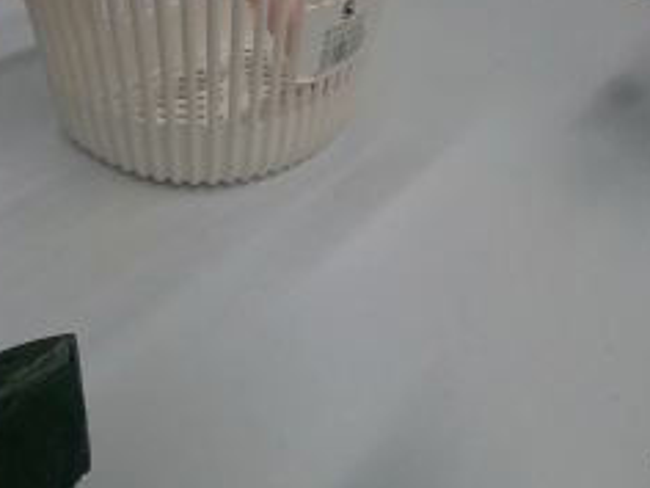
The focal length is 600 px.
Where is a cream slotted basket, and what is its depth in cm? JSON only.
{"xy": [207, 81], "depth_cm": 21.2}
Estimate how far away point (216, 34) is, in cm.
19.8
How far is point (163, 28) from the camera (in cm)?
19.4
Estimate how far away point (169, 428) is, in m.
0.183
